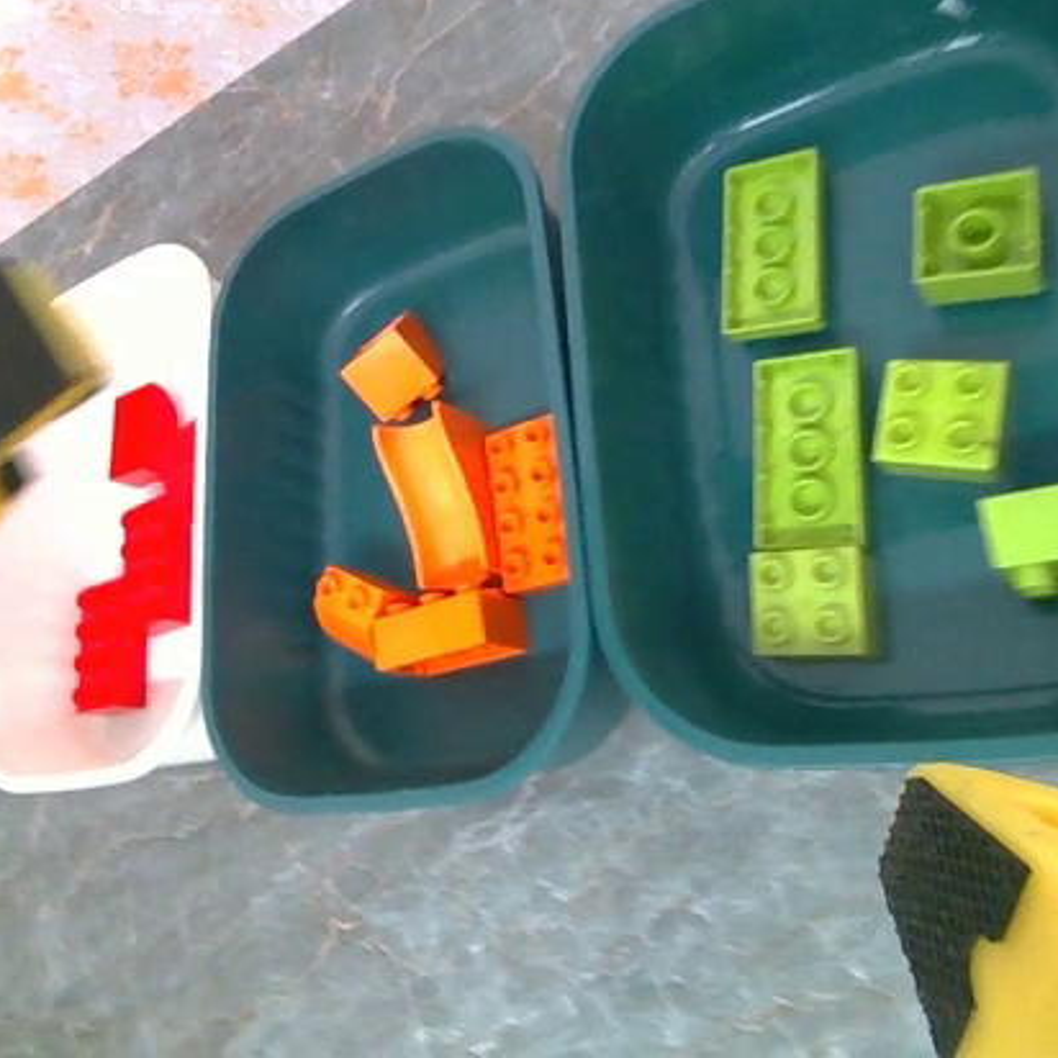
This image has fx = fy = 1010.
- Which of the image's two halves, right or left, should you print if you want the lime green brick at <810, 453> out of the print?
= left
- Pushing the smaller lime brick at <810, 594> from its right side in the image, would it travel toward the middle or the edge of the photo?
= the middle
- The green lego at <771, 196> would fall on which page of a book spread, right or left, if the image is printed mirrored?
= left
